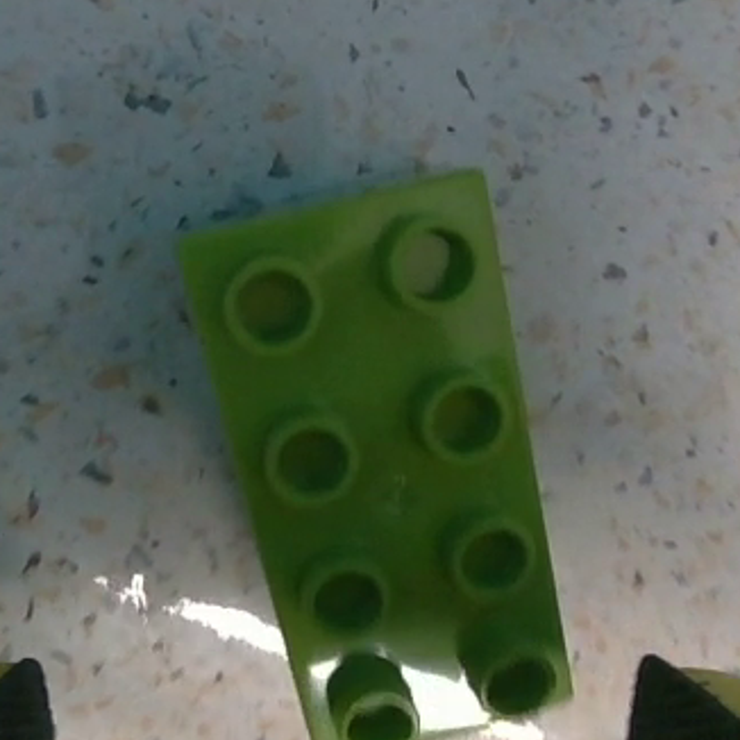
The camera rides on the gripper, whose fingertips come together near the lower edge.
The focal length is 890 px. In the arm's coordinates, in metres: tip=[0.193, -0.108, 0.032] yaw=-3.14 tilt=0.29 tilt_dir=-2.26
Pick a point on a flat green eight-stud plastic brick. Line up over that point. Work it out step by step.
Flat green eight-stud plastic brick: at (375, 489)
Where the gripper would land: (334, 690)
Error right in the image ≈ 0.005 m
Error up in the image ≈ 0.022 m
Image right, in the arm's axes = (cos(yaw), sin(yaw)) = (cos(-3.14), sin(-3.14)) = (-1.000, -0.002)
Image up, in the arm's axes = (-sin(yaw), cos(yaw)) = (0.002, -1.000)
Move = error right * image right + error up * image up = 0.005 * (-1.000, -0.002) + 0.022 * (0.002, -1.000) = (-0.005, -0.022) m
New position = tip + move = (0.193, -0.108) + (-0.005, -0.022) = (0.188, -0.130) m
Distance to move = sqrt((-0.005)^2 + (-0.022)^2) = 0.023 m
Lined up before the move (within 0.02 m)? 0.023 >= 0.02, so no
